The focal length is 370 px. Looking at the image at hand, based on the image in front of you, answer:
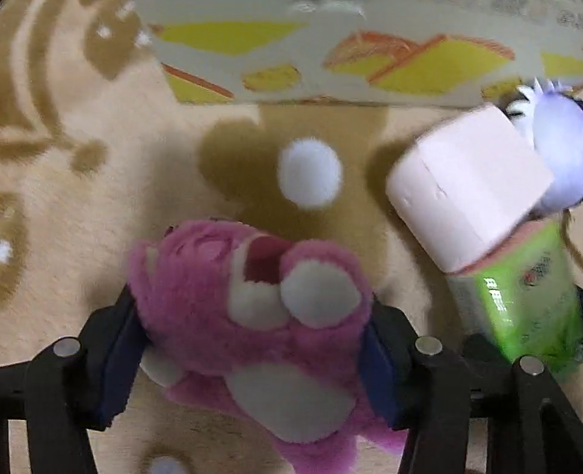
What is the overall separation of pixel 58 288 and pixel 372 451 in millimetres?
180

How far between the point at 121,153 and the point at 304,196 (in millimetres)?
99

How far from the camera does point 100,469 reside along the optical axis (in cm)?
15.1

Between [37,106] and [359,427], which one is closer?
[359,427]

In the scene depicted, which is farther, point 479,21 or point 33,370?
point 479,21

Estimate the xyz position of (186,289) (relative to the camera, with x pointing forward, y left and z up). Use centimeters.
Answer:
(9.3, 2.7, -1.4)

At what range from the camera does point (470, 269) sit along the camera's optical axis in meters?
0.134

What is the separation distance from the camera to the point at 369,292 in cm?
9.9

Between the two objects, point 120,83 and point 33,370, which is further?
point 120,83

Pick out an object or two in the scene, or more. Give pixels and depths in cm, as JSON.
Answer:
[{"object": "pink bear plush", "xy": [265, 328], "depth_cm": 9.4}]

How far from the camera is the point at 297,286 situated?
91 mm

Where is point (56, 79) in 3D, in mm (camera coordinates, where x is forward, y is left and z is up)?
(191, 153, 99)

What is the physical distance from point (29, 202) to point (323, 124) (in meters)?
0.169

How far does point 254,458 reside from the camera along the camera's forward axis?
0.529ft

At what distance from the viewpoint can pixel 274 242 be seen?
9.8 cm

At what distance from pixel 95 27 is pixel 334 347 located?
0.246 m

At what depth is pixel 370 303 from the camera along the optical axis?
0.327 ft

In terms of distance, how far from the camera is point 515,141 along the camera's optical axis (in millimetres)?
155
